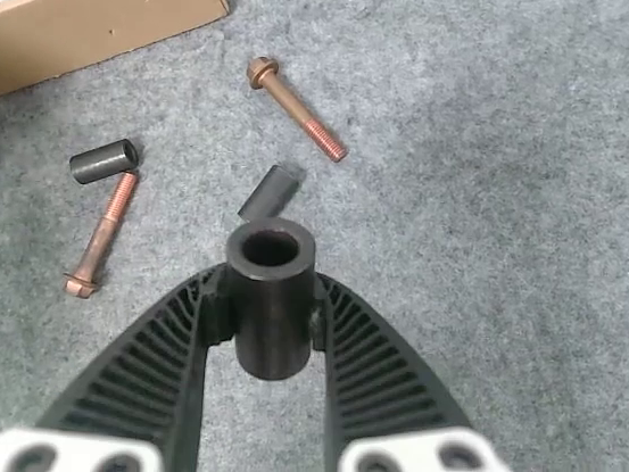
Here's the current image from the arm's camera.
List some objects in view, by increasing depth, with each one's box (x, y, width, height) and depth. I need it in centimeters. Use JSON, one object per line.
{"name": "copper bolt", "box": [65, 173, 73, 125], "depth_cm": 28.0}
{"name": "copper bolt", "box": [247, 57, 100, 106], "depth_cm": 29.2}

